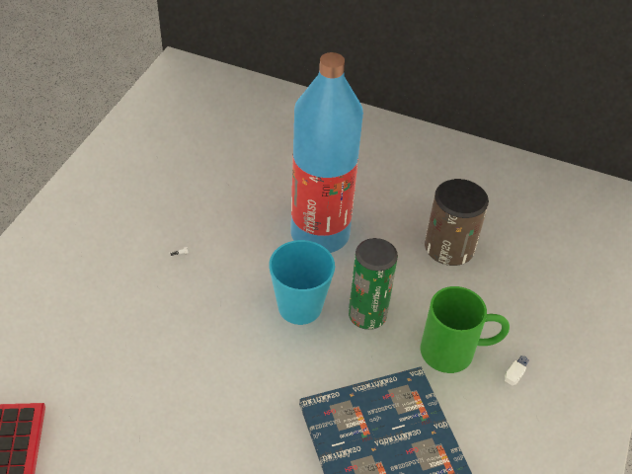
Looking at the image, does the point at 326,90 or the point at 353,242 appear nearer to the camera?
the point at 326,90

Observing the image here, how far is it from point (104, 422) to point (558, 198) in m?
0.75

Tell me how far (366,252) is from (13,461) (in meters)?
0.48

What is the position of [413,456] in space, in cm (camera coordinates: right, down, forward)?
(11.6, 26.1, 101.3)

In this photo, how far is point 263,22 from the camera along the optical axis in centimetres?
142.0

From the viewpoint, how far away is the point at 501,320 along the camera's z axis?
1.07 metres

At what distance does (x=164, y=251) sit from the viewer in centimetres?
122.4

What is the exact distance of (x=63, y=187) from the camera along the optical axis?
1300mm

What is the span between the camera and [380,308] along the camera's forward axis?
111.3cm

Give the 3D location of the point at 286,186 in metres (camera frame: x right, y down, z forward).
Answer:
(-0.045, -0.079, 1.321)

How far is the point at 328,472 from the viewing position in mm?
995

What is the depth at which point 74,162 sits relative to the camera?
133.6 centimetres

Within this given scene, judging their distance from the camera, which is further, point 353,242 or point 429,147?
point 429,147

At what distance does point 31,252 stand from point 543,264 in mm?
736

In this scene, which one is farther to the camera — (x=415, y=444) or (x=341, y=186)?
(x=341, y=186)

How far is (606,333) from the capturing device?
1.16 metres

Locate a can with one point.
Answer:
(455,221)

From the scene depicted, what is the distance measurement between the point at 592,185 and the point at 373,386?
1.745 ft
